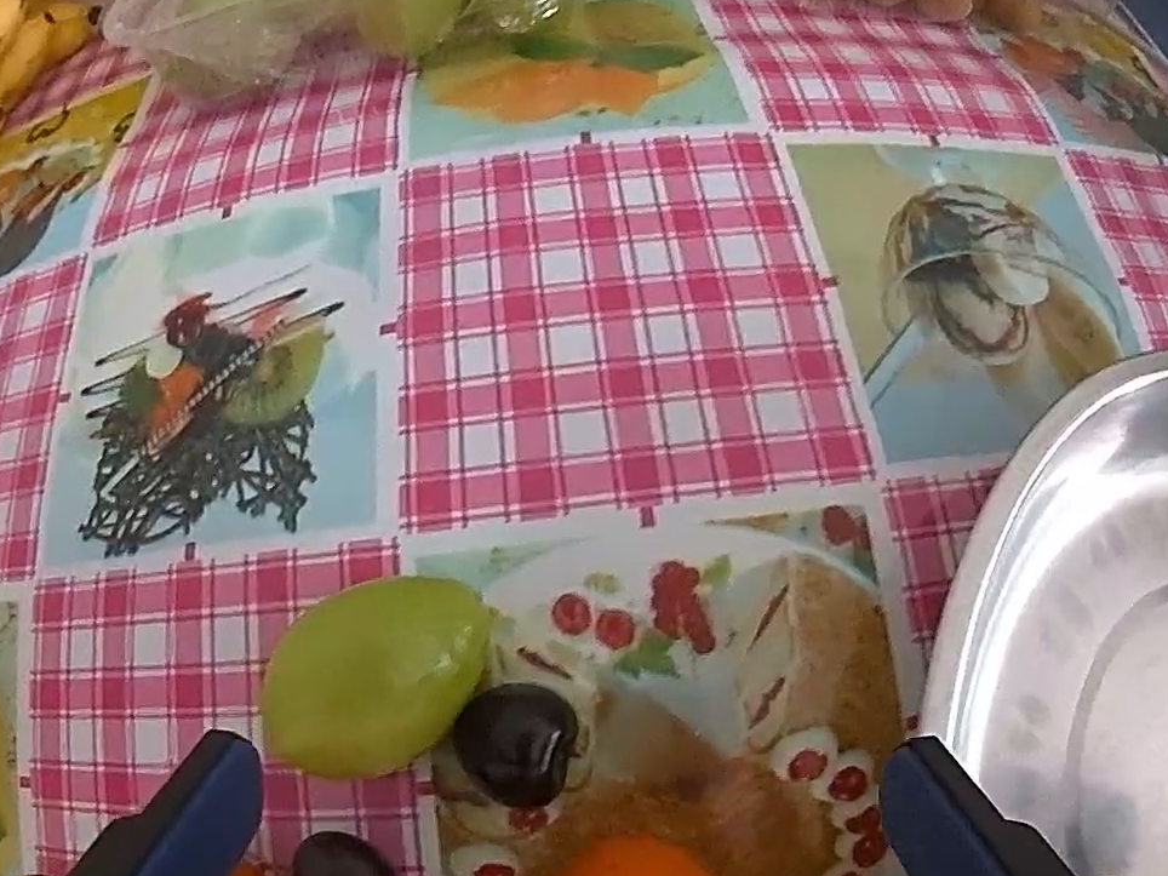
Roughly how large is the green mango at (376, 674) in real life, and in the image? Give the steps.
Real size ≈ 4.1 cm
Endpoints: (372, 580), (382, 775)
Size in the image = sqrt((382 - 372)^2 + (775 - 580)^2) = 195 px
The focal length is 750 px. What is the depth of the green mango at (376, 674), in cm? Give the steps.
Depth = focal length * real size / size in the image = 750 * 4.1 / 195 = 15.8 cm
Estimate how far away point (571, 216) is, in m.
0.215
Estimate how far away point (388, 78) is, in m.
0.242
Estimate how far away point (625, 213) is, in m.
0.215
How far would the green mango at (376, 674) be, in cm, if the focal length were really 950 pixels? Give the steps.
Depth = focal length * real size / size in the image = 950 * 4.1 / 195 = 20.0 cm
